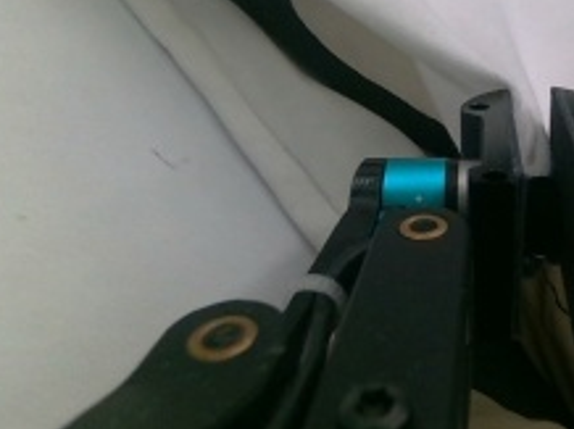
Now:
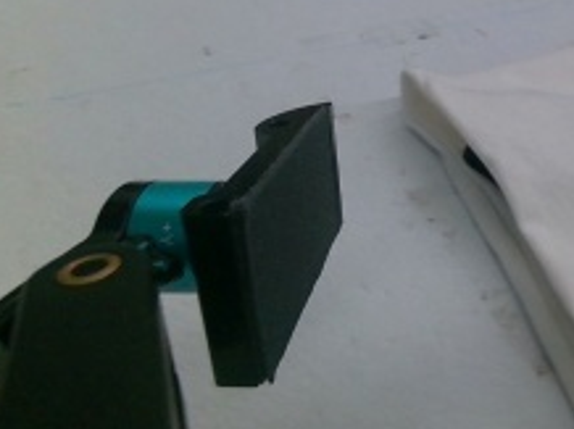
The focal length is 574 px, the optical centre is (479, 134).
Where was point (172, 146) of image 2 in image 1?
out of view
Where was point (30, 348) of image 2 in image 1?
on the gripper
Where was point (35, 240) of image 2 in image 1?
out of view
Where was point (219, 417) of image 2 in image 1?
out of view
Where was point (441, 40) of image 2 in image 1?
out of view
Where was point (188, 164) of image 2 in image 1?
out of view
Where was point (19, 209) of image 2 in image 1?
out of view
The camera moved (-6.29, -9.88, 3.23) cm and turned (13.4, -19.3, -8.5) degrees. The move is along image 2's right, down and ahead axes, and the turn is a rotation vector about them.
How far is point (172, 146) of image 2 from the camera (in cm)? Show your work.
Match in image 1: out of view, so can't triangulate
Estimated depth ≈ 19.3 cm
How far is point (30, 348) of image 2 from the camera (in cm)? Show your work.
Match in image 1: it moves with the camera, so can't triangulate
Estimated depth ≈ 5.3 cm
